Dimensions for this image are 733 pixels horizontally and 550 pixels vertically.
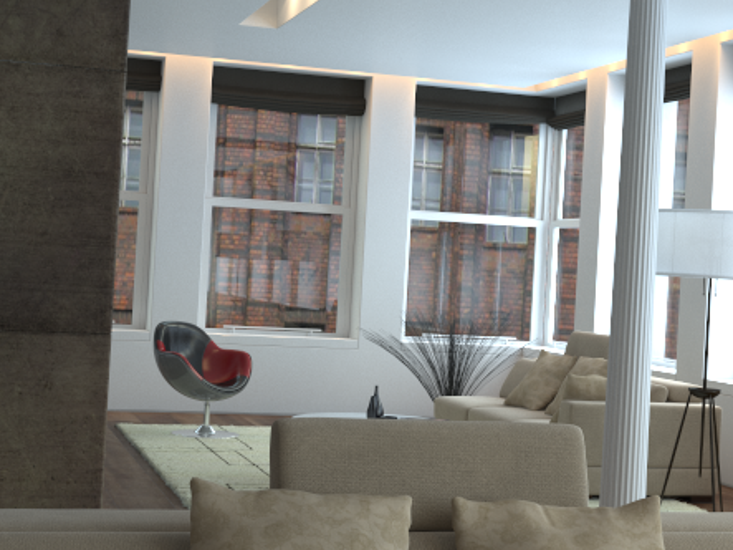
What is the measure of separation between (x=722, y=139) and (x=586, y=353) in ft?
5.75

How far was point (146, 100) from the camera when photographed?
12.7 m

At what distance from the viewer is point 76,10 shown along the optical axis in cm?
557

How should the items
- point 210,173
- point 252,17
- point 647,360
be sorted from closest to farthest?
point 647,360, point 252,17, point 210,173

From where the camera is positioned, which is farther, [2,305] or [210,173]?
[210,173]

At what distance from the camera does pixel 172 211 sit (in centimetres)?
1247

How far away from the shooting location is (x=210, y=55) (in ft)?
39.9

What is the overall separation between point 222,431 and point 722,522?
7534mm

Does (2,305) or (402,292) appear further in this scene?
(402,292)

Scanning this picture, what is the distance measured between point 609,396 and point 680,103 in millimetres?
5931

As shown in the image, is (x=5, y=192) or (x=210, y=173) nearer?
(x=5, y=192)

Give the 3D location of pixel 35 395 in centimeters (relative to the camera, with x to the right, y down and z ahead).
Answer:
(-124, 45, 556)

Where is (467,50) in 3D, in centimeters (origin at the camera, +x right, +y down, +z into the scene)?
(77, -170, 1108)

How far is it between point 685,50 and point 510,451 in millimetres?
7534

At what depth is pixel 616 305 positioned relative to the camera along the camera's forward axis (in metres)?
5.92

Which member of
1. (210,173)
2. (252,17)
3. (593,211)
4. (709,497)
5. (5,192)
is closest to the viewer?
(5,192)

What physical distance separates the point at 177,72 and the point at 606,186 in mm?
3730

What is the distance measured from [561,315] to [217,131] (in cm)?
352

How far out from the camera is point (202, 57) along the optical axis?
1251cm

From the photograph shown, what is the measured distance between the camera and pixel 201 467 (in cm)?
912

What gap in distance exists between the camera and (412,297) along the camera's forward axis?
1339 centimetres

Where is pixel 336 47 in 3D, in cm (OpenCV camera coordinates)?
(-23, -176, 1130)

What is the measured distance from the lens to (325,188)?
13.2 meters
